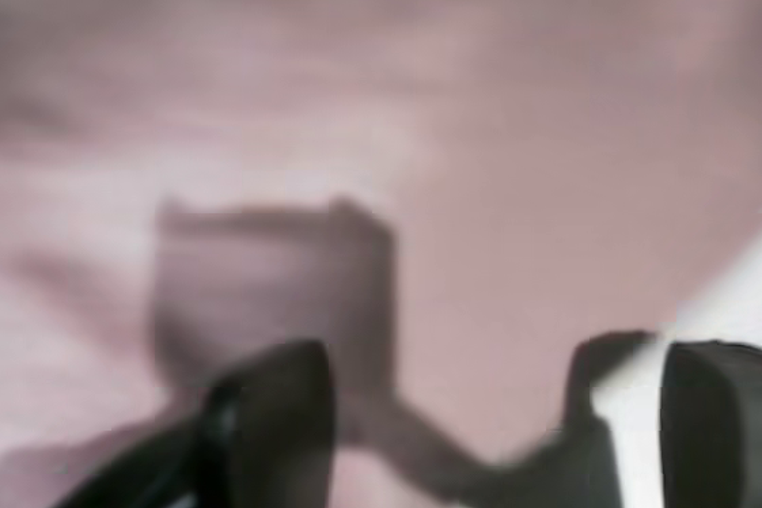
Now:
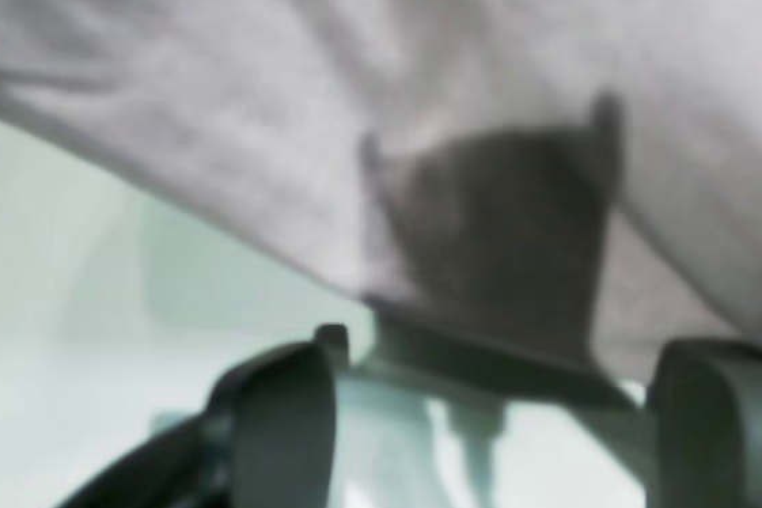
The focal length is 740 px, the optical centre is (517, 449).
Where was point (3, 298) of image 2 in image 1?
out of view
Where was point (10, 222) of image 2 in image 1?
out of view
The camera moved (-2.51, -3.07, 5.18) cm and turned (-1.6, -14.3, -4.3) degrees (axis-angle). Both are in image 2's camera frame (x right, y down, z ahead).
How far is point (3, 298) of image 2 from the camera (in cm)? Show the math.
In image 1: out of view, so can't triangulate
Depth ≈ 15.1 cm
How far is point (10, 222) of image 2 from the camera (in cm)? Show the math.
In image 1: out of view, so can't triangulate
Depth ≈ 15.1 cm
